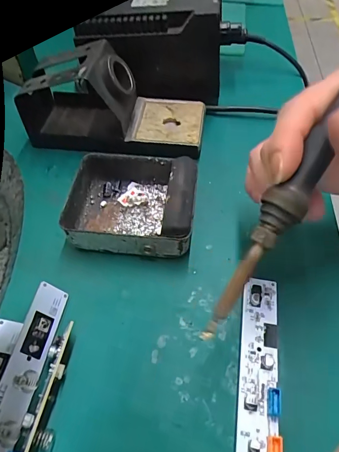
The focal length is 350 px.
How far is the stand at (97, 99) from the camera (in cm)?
32.2
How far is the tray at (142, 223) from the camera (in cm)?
26.9
